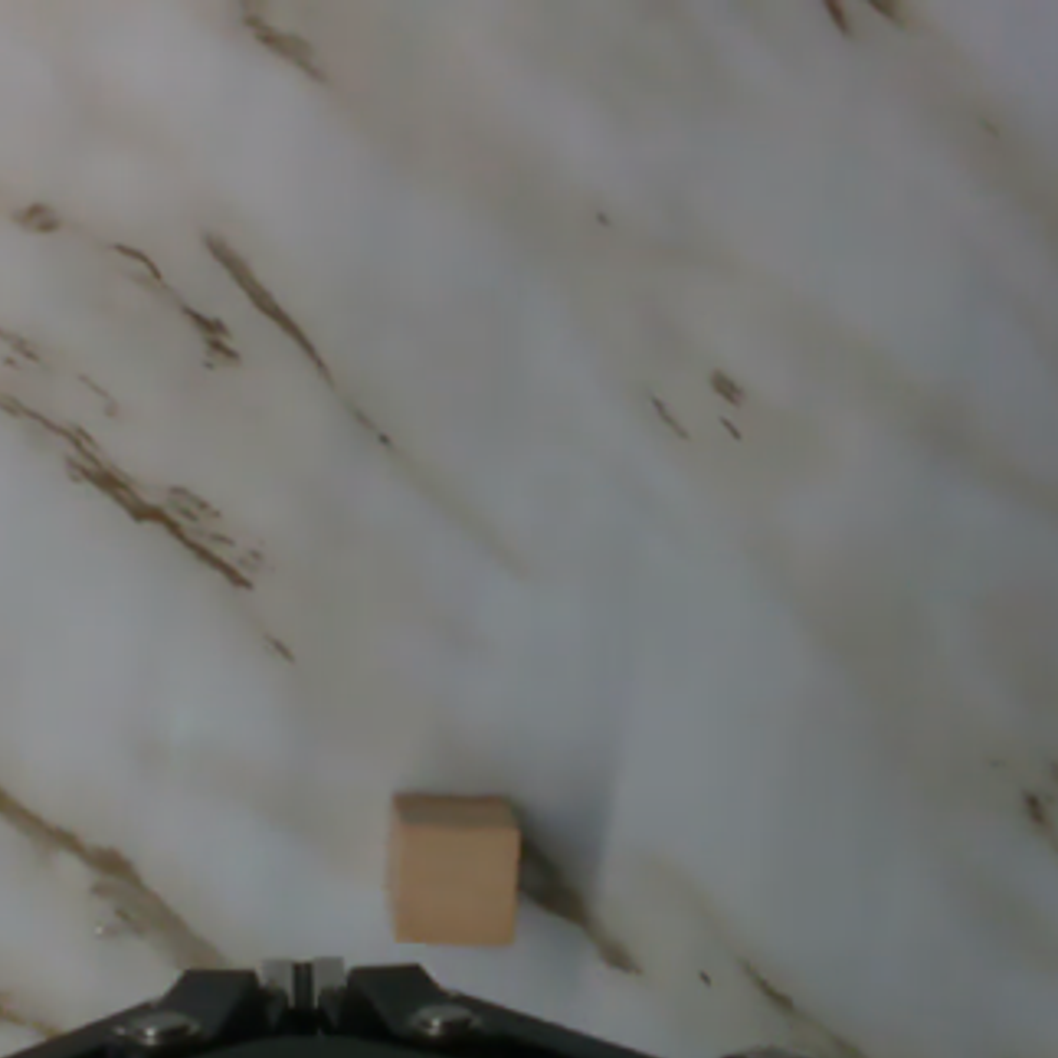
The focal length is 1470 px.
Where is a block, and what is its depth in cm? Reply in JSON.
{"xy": [456, 836], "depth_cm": 36.3}
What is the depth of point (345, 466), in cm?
38.4
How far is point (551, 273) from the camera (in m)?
0.381
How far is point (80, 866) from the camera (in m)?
0.392
